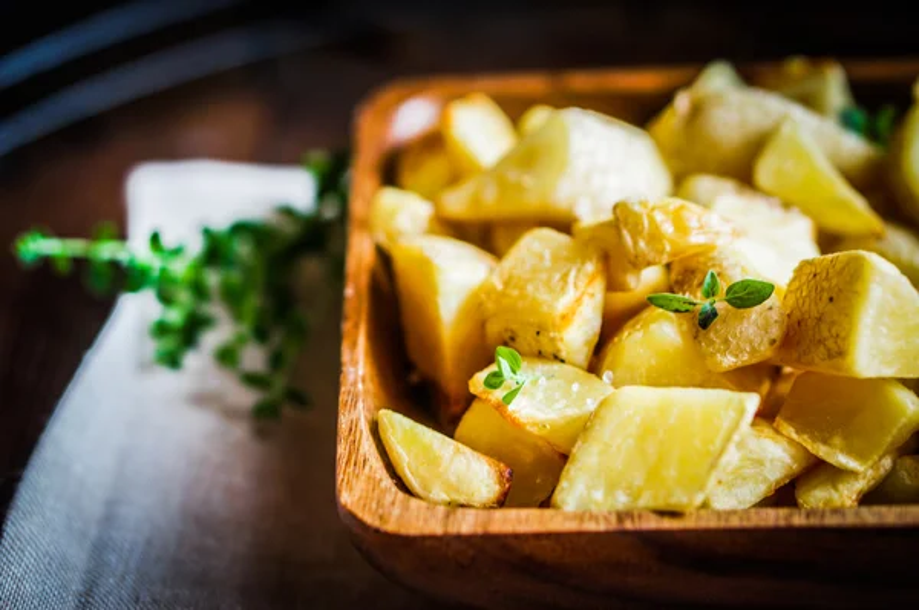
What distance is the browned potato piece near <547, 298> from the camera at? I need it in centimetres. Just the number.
28.9
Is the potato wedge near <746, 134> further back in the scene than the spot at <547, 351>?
Yep.
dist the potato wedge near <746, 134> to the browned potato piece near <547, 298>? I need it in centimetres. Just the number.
8.0
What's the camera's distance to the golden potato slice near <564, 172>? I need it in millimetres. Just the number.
316
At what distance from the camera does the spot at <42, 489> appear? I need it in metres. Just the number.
0.331
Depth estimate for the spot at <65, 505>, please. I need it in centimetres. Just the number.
33.3
